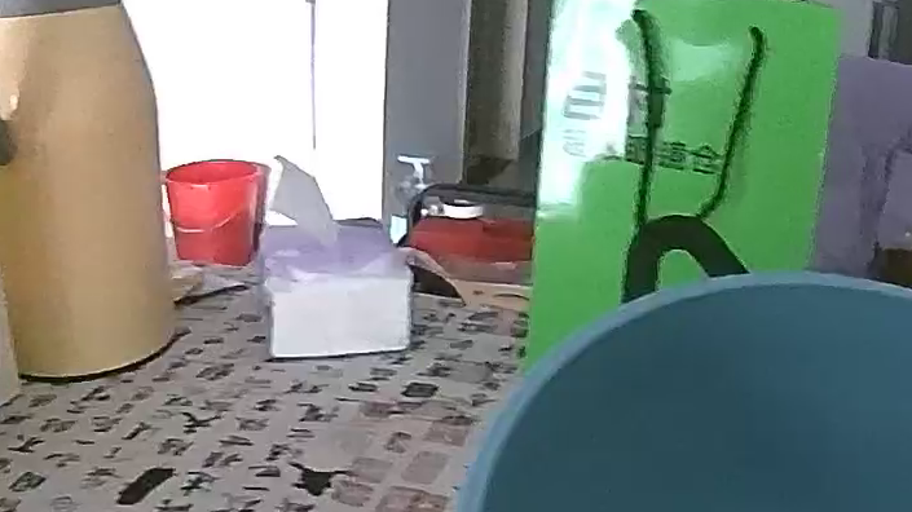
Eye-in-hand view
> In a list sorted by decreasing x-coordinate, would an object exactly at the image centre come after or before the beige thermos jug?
Before
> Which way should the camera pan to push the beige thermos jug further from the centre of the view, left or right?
Right
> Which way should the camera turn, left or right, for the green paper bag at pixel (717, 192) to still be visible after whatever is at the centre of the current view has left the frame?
Right
